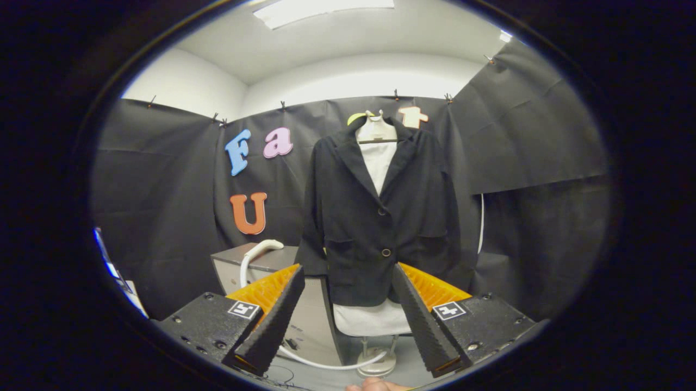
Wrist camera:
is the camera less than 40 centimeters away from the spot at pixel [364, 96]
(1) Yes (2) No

2

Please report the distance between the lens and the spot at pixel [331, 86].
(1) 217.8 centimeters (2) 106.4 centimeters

2

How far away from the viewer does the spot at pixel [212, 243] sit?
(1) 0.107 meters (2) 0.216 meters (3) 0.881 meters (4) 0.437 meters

3

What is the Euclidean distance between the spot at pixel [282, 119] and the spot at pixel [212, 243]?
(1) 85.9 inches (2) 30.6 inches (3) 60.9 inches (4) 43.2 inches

4

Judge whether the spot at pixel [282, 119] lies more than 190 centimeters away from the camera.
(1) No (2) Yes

1

